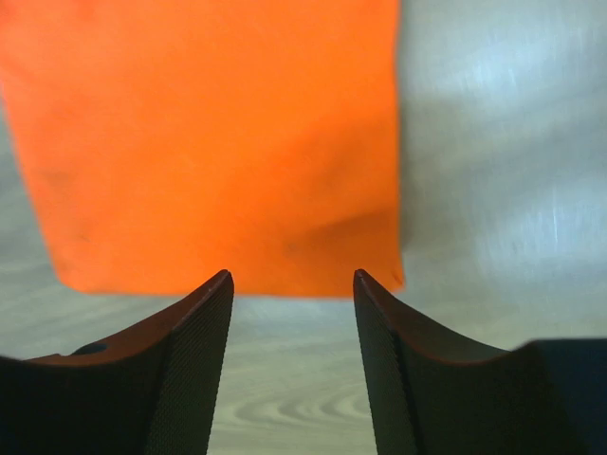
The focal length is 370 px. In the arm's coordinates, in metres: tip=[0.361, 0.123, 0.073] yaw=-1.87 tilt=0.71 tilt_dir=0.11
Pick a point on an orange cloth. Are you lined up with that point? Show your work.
Orange cloth: at (196, 137)
Spot straight below the gripper: (326, 245)
Error right in the image ≈ -0.073 m
Error up in the image ≈ 0.056 m
Image right, in the arm's axes = (cos(yaw), sin(yaw)) = (cos(-1.87), sin(-1.87)) = (-0.295, -0.956)
Image up, in the arm's axes = (-sin(yaw), cos(yaw)) = (0.956, -0.295)
Move = error right × image right + error up × image up = -0.073 × (-0.295, -0.956) + 0.056 × (0.956, -0.295) = (0.075, 0.053) m
Goal = tip + move = (0.361, 0.123) + (0.075, 0.053) = (0.436, 0.176) m
Length of the move = √(0.075² + 0.053²) = 0.092 m
Lined up (within 0.02 m)? 0.092 ≥ 0.02, so no
